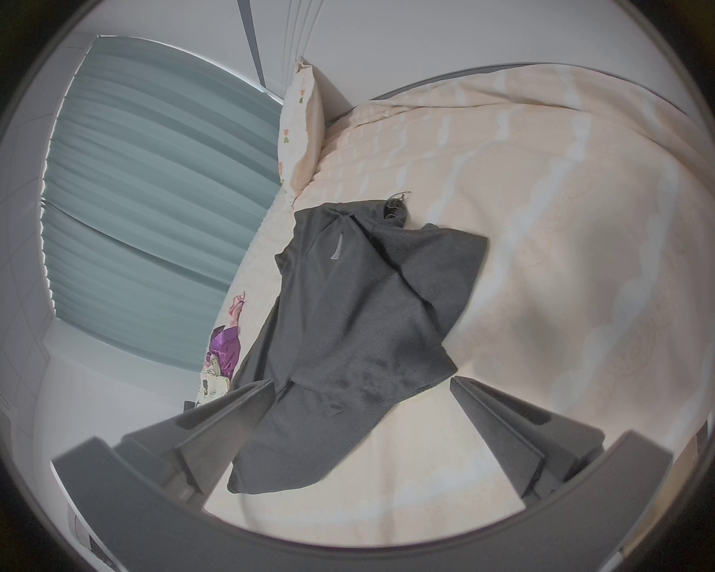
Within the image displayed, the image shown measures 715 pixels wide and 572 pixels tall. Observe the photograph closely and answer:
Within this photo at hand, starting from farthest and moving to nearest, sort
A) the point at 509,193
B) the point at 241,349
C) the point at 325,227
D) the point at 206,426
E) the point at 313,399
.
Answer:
the point at 241,349 > the point at 325,227 > the point at 313,399 > the point at 509,193 > the point at 206,426

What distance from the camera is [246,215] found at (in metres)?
1.38

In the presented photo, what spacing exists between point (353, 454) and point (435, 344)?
0.357 feet

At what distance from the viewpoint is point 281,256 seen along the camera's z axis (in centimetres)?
39.1

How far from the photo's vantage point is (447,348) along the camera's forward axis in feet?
0.36

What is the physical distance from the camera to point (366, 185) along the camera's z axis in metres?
0.26

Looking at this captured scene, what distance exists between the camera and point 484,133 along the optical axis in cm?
13.0

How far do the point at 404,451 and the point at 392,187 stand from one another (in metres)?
0.25

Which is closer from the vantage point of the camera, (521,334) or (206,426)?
(206,426)

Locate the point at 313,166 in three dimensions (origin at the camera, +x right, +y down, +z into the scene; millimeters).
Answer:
(-130, -365, 525)

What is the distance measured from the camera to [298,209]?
0.49m

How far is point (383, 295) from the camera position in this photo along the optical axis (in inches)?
6.13

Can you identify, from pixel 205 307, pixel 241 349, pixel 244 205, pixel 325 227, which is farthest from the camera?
pixel 205 307

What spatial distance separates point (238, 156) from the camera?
1.11m

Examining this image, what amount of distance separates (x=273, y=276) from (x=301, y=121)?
430mm

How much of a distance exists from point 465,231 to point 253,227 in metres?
1.68

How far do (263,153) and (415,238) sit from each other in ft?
5.17

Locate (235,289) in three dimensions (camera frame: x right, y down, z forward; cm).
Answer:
(-69.6, 1.9, 100.2)

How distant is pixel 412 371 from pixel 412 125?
31.5 centimetres

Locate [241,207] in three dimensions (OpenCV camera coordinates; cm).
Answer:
(-90.8, -61.8, 132.6)

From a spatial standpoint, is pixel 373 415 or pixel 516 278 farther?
pixel 373 415

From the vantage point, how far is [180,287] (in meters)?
1.41

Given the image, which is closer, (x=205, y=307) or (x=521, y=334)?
(x=521, y=334)
